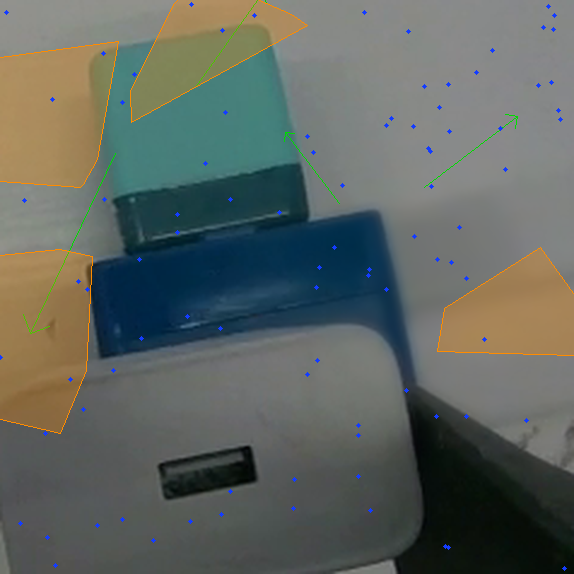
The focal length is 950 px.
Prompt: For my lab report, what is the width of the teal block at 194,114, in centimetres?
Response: 4.1

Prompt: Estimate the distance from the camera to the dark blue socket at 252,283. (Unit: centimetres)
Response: 18.8

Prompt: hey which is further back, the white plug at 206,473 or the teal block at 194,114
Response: teal block

